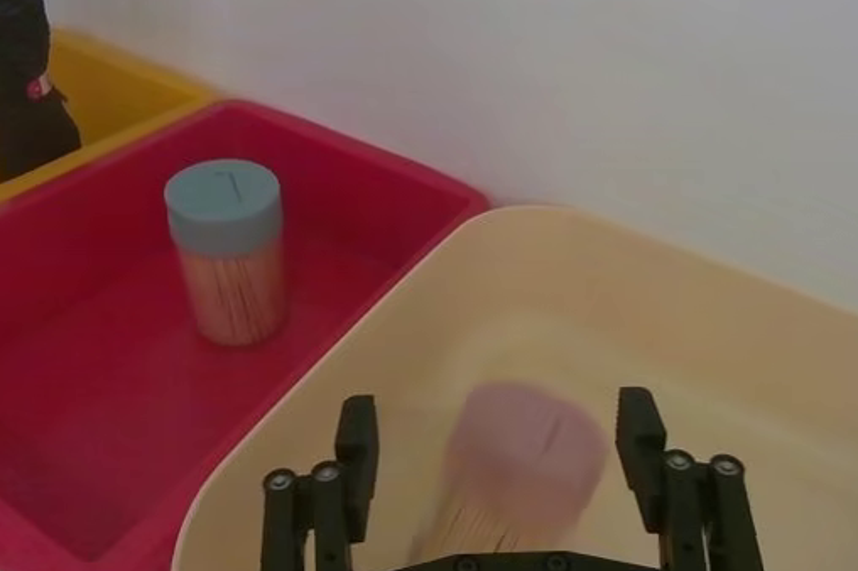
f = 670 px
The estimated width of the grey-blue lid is 4.7 cm.
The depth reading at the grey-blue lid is 28.9 cm.
